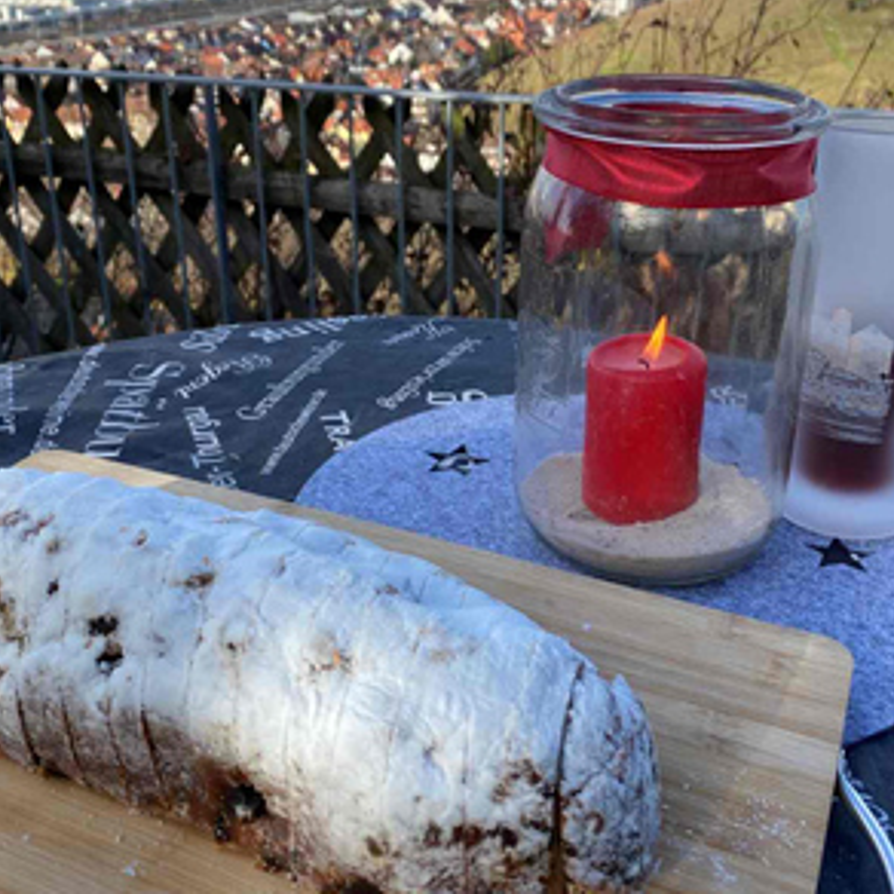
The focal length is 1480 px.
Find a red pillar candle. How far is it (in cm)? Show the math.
Pixel: (644, 427)
Edge pixels: (632, 522), (662, 319)
Size in the image = sqrt((662 - 632)^2 + (522 - 319)^2) = 205 px
Real size: about 9.1 cm
Distance = focal length * real size / size in the image = 1480 * 9.1 / 205 = 65.7 cm
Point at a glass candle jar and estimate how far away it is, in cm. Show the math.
Pixel: (662, 323)
Edge pixels: (638, 580), (687, 78)
Size in the image = sqrt((687 - 638)^2 + (580 - 78)^2) = 504 px
Real size: about 23.2 cm
Distance = focal length * real size / size in the image = 1480 * 23.2 / 504 = 68.1 cm
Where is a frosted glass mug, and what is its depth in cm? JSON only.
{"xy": [886, 323], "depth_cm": 66.4}
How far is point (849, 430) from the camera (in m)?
0.688
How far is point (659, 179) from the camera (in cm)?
60.3
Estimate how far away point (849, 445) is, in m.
0.697
